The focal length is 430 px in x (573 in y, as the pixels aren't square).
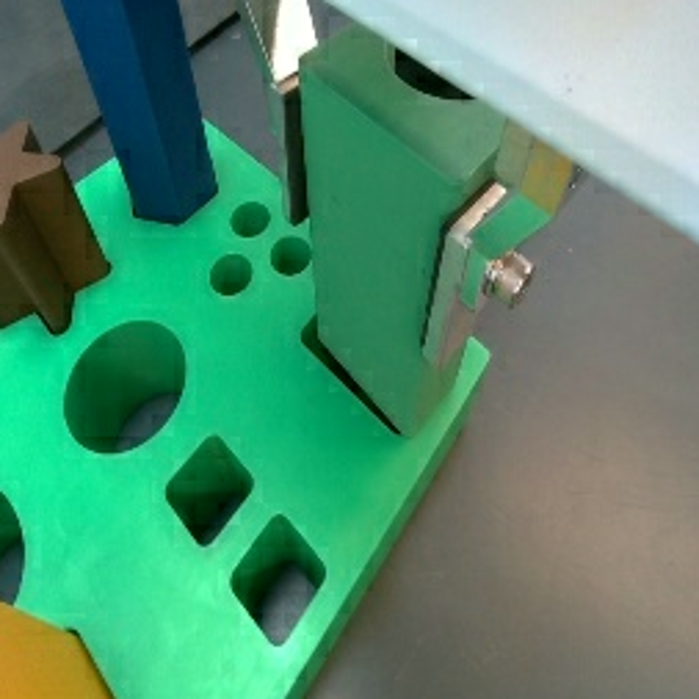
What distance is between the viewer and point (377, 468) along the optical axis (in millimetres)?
176

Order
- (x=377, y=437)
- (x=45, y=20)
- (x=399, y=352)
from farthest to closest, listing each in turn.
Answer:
(x=45, y=20) → (x=377, y=437) → (x=399, y=352)

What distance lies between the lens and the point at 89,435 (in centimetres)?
20.5

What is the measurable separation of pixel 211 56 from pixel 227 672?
0.41 metres

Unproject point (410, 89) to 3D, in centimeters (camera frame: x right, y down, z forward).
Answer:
(1.7, -5.5, 12.2)

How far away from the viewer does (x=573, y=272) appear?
0.971 ft

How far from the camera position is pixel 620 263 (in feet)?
0.99

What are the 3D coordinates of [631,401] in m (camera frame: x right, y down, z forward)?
(0.164, 0.023, 0.252)

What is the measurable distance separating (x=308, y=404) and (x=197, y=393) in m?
0.05

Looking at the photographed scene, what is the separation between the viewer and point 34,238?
182 mm

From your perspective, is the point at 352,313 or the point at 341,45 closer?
the point at 341,45

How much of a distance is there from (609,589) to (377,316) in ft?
0.51

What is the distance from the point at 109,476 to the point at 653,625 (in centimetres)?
24.5

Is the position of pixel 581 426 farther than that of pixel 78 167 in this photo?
No

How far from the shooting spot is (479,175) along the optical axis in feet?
0.36

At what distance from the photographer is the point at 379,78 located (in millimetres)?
124

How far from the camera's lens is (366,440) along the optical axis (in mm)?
181

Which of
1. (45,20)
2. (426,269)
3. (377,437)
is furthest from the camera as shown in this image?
(45,20)

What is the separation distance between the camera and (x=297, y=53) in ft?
0.44

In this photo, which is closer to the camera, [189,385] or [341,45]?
[341,45]

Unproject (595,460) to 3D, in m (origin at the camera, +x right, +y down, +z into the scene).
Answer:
(0.133, 0.045, 0.235)

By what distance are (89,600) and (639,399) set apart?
0.28m

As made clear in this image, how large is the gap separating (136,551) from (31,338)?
0.10 metres
